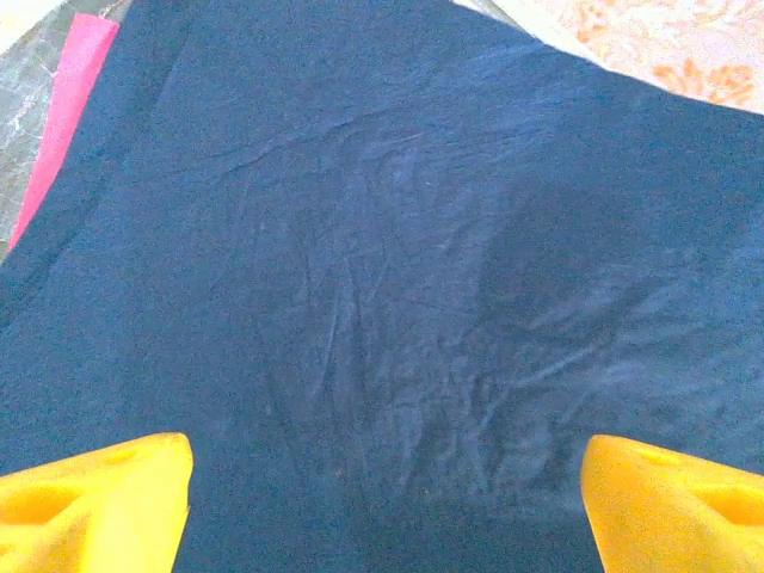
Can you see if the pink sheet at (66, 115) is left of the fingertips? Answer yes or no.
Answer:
yes
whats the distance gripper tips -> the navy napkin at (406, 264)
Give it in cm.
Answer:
I estimate 5.0 centimeters.
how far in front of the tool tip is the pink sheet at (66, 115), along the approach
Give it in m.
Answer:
Looks like 0.087 meters.
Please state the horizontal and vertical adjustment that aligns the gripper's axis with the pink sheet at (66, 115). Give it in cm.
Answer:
The in-plane displacement from the gripper axis to the pink sheet at (66, 115) amounts to 10.2 centimeters to the left and 5.6 centimeters up.
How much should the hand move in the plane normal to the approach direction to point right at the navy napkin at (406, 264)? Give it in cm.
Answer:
Move 0.5 centimeters to the right and 2.3 centimeters up.
